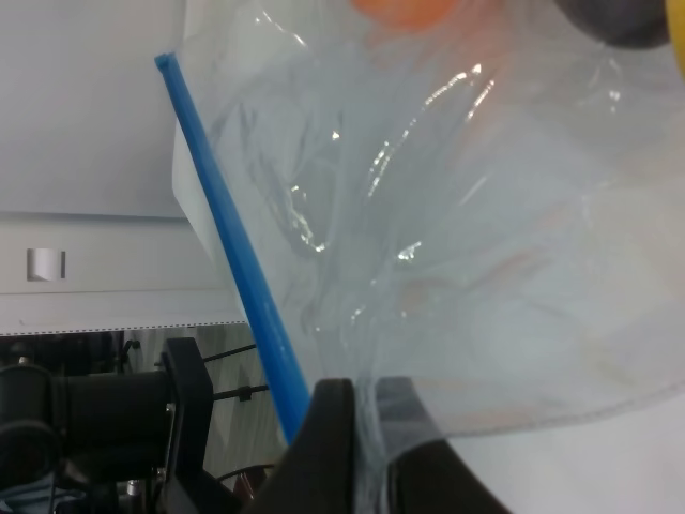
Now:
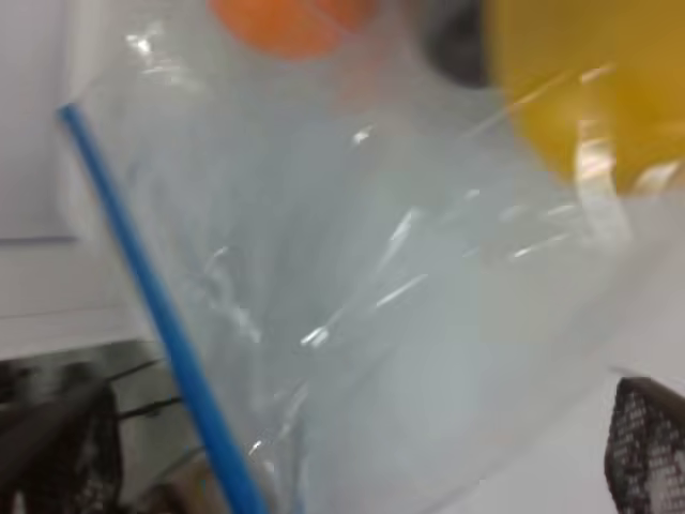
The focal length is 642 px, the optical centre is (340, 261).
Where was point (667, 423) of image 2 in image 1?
on the gripper
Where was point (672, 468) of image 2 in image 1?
on the gripper
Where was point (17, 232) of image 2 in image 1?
[132, 210]
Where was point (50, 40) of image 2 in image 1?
[178, 27]
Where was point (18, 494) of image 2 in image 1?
on the gripper
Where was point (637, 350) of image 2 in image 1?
out of view
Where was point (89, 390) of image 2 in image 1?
on the gripper
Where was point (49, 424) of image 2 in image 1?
on the gripper
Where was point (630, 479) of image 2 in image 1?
on the gripper
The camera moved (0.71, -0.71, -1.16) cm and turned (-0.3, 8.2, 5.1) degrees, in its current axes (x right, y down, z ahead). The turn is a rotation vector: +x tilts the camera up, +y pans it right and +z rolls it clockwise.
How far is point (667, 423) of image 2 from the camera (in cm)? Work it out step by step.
Same point in image 1: it moves with the camera, so can't triangulate
Estimated depth ≈ 10.0 cm
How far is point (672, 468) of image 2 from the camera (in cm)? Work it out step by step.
Same point in image 1: it moves with the camera, so can't triangulate
Estimated depth ≈ 9.9 cm
